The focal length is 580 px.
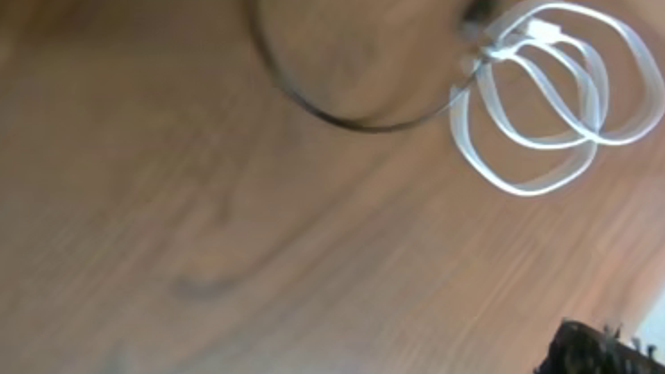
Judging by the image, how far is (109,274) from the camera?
13.89 inches

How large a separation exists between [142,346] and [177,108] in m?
0.156

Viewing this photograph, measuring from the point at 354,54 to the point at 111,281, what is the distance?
0.753ft

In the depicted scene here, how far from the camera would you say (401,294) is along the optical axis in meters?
0.407

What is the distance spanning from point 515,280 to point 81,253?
0.979 feet

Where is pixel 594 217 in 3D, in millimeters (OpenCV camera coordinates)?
(189, 22, 458)

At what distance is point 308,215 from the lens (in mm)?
396

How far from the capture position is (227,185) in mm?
382

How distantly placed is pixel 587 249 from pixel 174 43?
0.331 metres

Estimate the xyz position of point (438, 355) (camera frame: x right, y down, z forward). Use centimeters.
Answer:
(7.0, 11.4, 40.9)

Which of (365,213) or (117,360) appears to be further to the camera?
(365,213)

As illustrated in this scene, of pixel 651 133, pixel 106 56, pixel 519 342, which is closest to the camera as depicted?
pixel 106 56

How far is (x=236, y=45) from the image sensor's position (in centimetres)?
39.7

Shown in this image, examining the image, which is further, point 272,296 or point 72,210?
point 272,296

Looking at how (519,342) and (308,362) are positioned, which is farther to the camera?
(519,342)

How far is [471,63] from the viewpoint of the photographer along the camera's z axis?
0.447 metres

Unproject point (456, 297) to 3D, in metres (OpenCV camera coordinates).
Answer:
(0.083, 0.076, 0.418)

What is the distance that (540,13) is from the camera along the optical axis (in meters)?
0.470

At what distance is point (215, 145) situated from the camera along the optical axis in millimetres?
383

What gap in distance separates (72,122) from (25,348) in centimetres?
14.5

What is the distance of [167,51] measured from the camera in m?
0.382

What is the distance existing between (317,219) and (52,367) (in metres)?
0.193

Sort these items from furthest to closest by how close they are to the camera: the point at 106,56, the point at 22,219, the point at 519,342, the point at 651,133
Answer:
1. the point at 651,133
2. the point at 519,342
3. the point at 106,56
4. the point at 22,219
